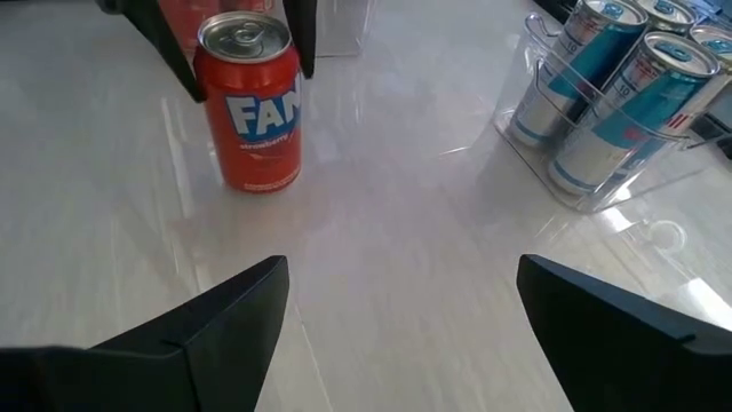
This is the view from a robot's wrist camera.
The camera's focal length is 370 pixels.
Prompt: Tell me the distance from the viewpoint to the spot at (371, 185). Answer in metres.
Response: Around 0.33 metres

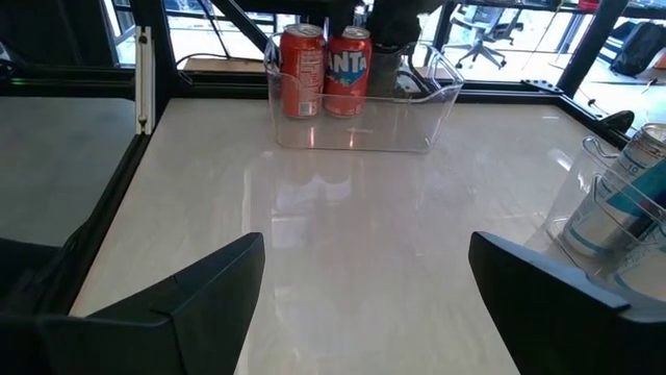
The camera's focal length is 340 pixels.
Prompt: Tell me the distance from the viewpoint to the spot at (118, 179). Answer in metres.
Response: Around 0.39 metres

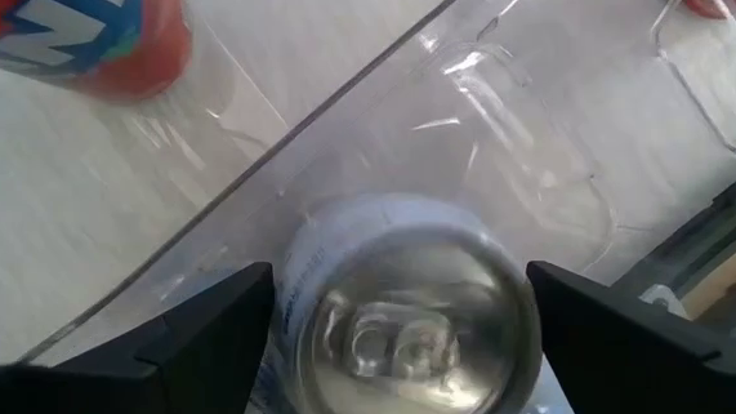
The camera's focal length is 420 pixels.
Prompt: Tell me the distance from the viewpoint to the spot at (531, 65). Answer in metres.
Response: Around 0.22 metres

